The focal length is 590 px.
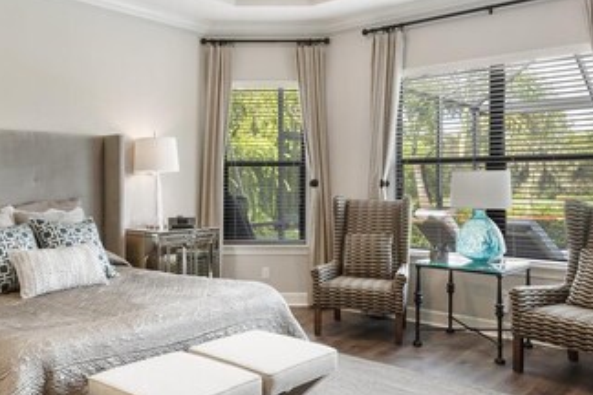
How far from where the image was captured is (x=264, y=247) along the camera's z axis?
597 centimetres

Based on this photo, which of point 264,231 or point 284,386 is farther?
point 264,231

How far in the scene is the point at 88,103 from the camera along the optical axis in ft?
15.5

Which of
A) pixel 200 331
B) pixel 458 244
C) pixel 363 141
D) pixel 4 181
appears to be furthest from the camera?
pixel 363 141

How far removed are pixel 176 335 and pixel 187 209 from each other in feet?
10.3

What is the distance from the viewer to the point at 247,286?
3.38m

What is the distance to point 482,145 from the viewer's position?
17.5 ft

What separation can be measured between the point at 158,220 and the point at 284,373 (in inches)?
119

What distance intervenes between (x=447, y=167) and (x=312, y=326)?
6.07ft

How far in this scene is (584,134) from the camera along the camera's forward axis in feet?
16.1

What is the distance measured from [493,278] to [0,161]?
4.04m

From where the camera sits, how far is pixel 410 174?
18.8ft

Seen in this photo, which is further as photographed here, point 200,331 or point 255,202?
point 255,202

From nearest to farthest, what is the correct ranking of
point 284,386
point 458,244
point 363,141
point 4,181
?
point 284,386 → point 4,181 → point 458,244 → point 363,141

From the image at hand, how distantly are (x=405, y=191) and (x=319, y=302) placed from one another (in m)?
1.46

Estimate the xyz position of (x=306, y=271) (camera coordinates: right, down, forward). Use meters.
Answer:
(0.07, 0.75, 6.01)

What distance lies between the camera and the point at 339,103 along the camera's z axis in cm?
600

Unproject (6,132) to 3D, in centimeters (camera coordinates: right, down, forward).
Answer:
(-208, -47, 395)

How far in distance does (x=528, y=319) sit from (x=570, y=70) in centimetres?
203

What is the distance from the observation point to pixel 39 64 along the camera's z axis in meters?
4.32

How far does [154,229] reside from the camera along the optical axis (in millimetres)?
4914

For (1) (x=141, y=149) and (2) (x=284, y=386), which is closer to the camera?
(2) (x=284, y=386)

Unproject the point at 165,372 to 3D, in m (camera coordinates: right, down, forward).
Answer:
(-0.51, 0.69, 2.24)
